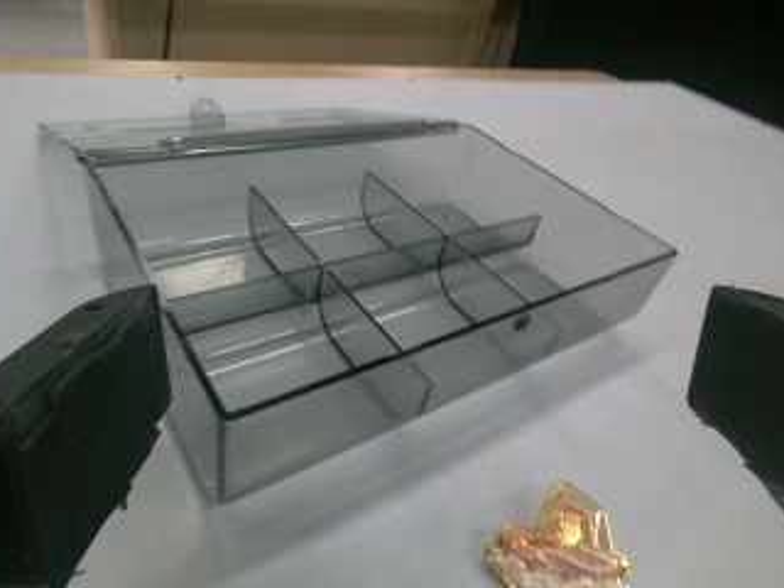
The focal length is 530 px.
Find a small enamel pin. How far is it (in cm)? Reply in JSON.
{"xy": [557, 557], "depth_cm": 13.5}
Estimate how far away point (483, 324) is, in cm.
14.6
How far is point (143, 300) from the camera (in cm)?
8.4
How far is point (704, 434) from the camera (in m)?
0.190
